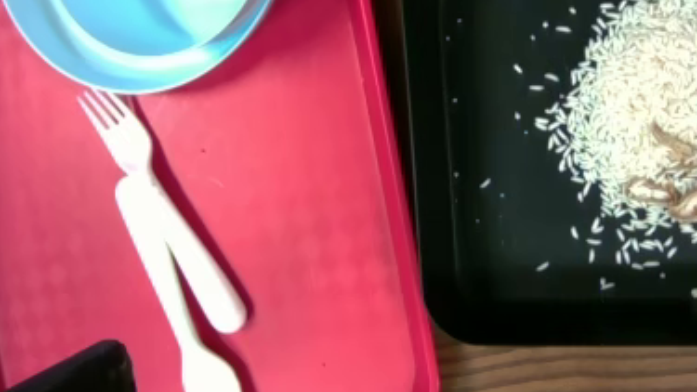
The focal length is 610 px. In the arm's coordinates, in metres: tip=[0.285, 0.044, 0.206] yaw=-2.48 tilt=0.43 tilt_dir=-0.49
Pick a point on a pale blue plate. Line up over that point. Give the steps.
Pale blue plate: at (119, 28)
Where the gripper would land: (502, 206)
Error right in the picture ≈ -0.207 m
Error up in the picture ≈ 0.092 m
Picture right, in the arm's axes = (cos(yaw), sin(yaw)) = (cos(-2.48), sin(-2.48)) = (-0.789, -0.614)
Picture up, in the arm's axes = (-sin(yaw), cos(yaw)) = (0.614, -0.789)
Move = error right * picture right + error up * picture up = -0.207 * (-0.789, -0.614) + 0.092 * (0.614, -0.789) = (0.220, 0.055) m
Target = tip + move = (0.285, 0.044) + (0.220, 0.055) = (0.505, 0.099) m
Distance to move = sqrt(0.220^2 + 0.055^2) = 0.227 m
Lined up already (within 0.02 m)? 0.227 >= 0.02, so no
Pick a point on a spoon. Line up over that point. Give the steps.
Spoon: at (210, 378)
Where the gripper would land: (502, 206)
Error right in the picture ≈ -0.159 m
Error up in the picture ≈ -0.100 m
Picture right, in the arm's axes = (cos(yaw), sin(yaw)) = (cos(-2.48), sin(-2.48)) = (-0.789, -0.614)
Picture up, in the arm's axes = (-sin(yaw), cos(yaw)) = (0.614, -0.789)
Move = error right * picture right + error up * picture up = -0.159 * (-0.789, -0.614) + (-0.100) * (0.614, -0.789) = (0.064, 0.177) m
Target = tip + move = (0.285, 0.044) + (0.064, 0.177) = (0.349, 0.221) m
Distance to move = sqrt(0.064^2 + 0.177^2) = 0.188 m
Lined up already (within 0.02 m)? 0.188 >= 0.02, so no
